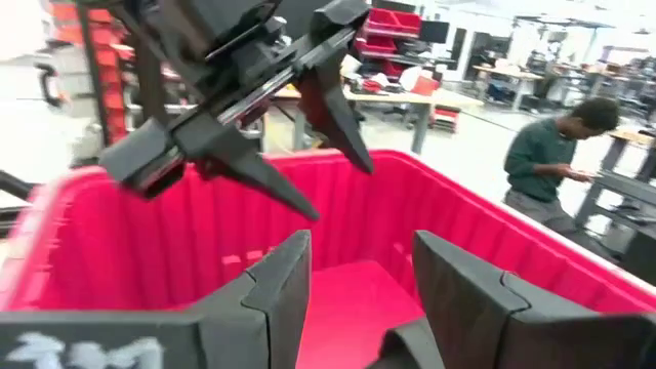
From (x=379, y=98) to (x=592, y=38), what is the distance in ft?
14.662

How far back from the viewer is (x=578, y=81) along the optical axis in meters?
4.998

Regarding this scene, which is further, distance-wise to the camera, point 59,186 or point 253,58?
point 59,186

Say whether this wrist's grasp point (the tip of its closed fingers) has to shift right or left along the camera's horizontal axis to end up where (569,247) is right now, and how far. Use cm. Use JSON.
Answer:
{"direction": "right", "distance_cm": 20.8}

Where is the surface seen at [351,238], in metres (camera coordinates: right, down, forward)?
(0.034, 0.082, 0.524)

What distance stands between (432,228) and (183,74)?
0.357 m

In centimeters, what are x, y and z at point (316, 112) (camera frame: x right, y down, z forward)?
(-0.9, -5.0, 22.4)

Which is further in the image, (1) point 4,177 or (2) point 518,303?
(1) point 4,177

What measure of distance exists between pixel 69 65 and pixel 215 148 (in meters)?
2.588

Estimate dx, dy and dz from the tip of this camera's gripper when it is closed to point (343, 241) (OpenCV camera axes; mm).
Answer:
(12, 68, 410)

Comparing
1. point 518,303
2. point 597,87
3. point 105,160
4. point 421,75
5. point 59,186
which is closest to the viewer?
point 518,303

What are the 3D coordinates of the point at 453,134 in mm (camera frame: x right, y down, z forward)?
(1581, -655, 4229)

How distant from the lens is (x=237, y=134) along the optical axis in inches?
7.37

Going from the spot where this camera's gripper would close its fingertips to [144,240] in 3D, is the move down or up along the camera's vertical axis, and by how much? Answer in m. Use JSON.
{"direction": "down", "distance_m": 0.043}

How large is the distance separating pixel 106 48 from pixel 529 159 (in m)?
2.588

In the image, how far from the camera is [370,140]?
11.910 ft

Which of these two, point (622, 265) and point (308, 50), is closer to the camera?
point (308, 50)

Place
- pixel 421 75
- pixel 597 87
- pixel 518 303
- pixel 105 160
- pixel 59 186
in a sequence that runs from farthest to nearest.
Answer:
pixel 597 87, pixel 421 75, pixel 59 186, pixel 105 160, pixel 518 303

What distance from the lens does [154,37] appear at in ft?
0.614

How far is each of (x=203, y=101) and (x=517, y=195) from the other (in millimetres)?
2226

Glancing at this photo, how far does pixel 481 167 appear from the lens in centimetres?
326.9

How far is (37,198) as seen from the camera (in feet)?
0.921

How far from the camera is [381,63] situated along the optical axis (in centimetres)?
454.9

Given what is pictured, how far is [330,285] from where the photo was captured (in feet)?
1.635

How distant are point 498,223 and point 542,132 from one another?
6.196 feet

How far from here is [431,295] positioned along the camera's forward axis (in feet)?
0.297

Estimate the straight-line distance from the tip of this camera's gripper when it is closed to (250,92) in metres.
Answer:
0.131
